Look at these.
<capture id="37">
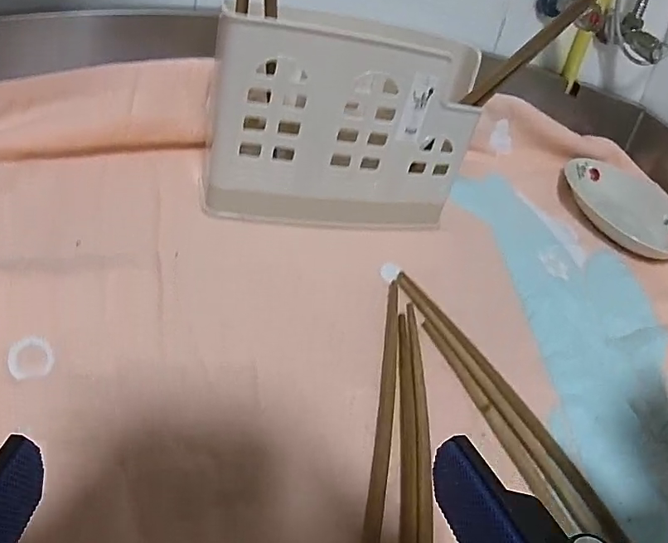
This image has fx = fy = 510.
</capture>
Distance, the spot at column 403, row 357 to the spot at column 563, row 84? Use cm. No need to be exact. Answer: 46
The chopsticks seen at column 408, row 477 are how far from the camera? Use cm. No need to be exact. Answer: 22
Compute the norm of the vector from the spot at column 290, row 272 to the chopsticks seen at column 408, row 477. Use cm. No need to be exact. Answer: 15
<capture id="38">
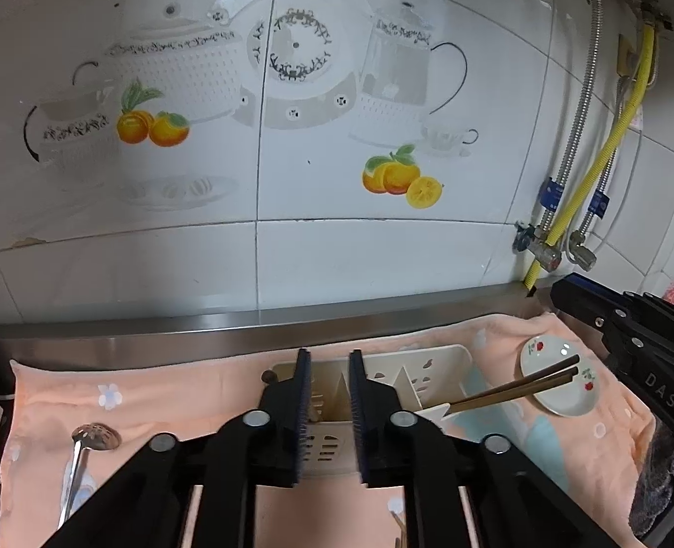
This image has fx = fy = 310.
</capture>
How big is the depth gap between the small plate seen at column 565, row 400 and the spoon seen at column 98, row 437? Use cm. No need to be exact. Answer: 15
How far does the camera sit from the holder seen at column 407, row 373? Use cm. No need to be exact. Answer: 29
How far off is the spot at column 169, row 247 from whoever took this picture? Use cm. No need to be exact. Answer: 26
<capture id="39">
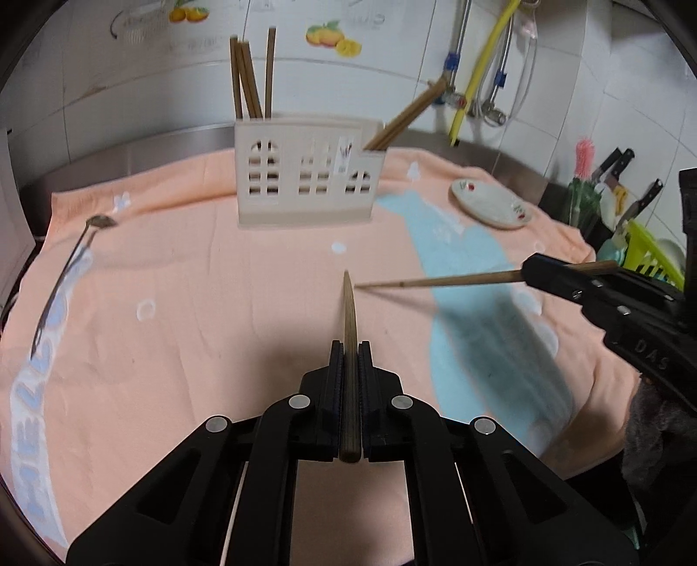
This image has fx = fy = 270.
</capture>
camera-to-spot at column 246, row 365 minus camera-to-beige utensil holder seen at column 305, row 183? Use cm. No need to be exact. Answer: -11
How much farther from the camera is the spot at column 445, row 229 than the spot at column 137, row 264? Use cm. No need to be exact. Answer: 18
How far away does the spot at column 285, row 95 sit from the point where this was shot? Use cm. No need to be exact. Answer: 35
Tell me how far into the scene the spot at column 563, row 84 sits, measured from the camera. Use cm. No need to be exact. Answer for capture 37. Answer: 56
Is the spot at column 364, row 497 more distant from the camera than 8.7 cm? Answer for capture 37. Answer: Yes
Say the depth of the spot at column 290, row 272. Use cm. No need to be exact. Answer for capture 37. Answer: 32
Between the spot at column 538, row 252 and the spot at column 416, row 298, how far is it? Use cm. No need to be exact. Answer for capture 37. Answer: 17
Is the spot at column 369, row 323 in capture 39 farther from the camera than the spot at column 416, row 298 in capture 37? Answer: No
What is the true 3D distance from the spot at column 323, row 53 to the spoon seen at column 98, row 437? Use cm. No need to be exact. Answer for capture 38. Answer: 45
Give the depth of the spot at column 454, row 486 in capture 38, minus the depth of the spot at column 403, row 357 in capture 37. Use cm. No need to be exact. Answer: -23
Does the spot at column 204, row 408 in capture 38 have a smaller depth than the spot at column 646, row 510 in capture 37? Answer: No
